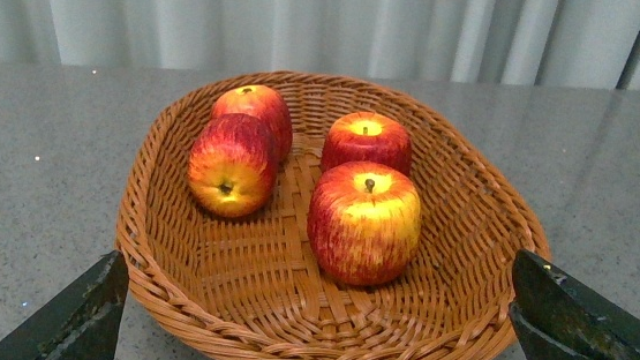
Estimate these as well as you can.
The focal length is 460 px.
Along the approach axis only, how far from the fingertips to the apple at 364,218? 13 cm
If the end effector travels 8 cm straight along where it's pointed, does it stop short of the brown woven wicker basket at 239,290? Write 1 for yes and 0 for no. 1
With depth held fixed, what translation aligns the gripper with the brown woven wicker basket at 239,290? 3 cm left / 14 cm down
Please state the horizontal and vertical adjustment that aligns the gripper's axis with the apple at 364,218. 4 cm right / 8 cm down
